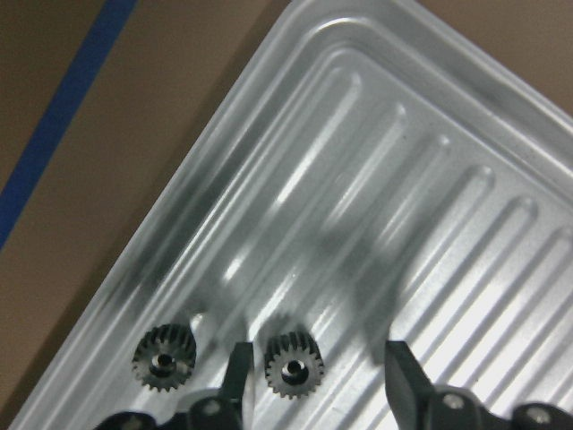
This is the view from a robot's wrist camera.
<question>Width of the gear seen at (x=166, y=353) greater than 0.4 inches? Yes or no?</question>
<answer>Yes</answer>
